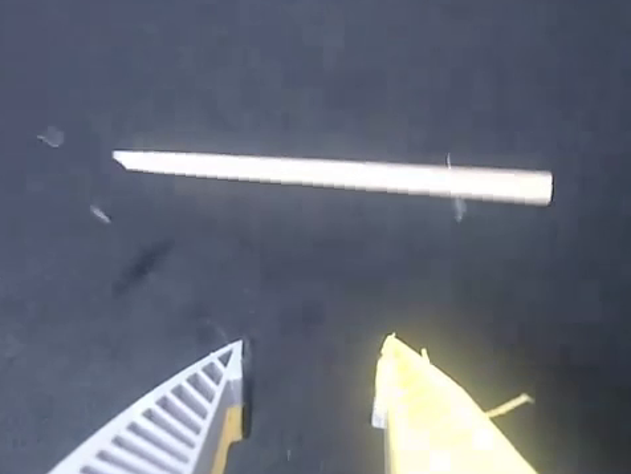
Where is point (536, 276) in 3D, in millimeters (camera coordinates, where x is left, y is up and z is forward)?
(-96, -17, 258)

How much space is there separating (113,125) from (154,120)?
0.020 metres

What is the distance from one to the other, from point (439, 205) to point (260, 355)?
0.340 ft

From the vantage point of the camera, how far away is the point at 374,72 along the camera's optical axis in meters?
0.295

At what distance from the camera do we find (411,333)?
0.844ft

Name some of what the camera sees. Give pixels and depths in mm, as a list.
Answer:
- chopstick (337, 175): 276 mm
- table (589, 48): 284 mm

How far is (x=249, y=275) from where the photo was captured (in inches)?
10.51

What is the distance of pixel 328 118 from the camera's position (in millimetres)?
287

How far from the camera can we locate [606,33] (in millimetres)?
285

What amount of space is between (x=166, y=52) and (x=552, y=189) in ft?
0.643

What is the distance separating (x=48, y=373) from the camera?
270mm

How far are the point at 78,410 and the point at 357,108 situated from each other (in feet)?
0.616

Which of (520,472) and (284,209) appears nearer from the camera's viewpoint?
(520,472)

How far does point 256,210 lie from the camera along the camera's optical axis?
0.274m

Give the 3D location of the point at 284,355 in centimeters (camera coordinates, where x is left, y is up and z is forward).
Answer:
(1.4, -5.1, 25.9)

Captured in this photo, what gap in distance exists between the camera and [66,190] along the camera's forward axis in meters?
0.288

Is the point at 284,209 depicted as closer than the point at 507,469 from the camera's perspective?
No
